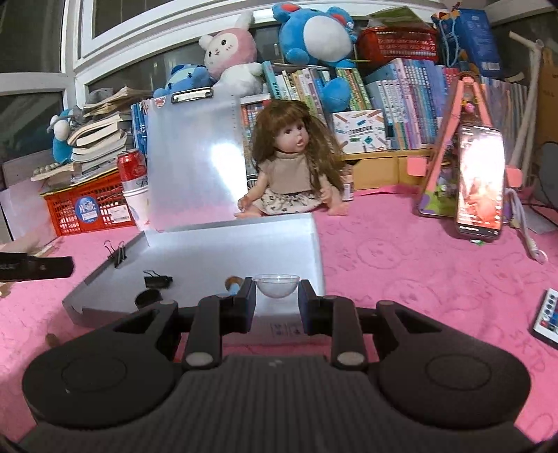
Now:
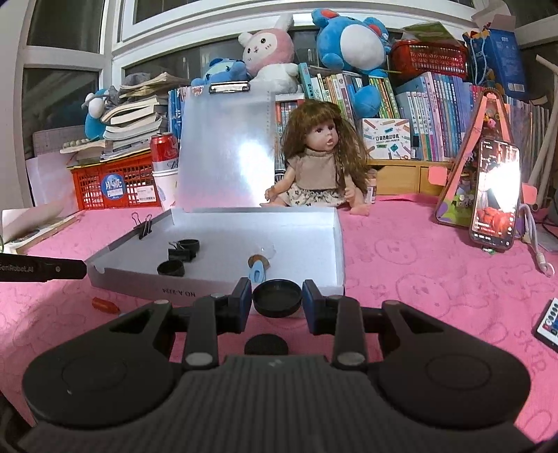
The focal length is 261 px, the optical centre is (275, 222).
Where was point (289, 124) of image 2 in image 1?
[257, 128]
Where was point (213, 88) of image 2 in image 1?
[176, 97]
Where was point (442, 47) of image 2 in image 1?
[410, 32]
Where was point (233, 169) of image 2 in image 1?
[204, 181]
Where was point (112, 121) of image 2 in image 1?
[78, 142]
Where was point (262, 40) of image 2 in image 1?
[223, 42]
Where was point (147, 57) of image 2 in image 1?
[110, 70]
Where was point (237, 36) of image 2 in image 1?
[198, 39]
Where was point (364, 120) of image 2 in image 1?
[335, 115]
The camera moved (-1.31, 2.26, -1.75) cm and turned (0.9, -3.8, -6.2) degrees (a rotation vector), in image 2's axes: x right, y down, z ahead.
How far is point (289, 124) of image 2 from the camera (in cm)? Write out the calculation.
Same point in image 1: (257, 128)
Lens distortion: small
With the camera's turn undone = (257, 128) rotated by (-0.9, 3.8, 6.2) degrees = (284, 132)
Parallax in y = 132 - 124 = 8 px, too small to triangulate
Estimated depth ≈ 49.5 cm
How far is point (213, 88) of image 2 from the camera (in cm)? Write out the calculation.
Same point in image 1: (176, 97)
Lens distortion: too large to triangulate
Estimated depth ≈ 56.1 cm
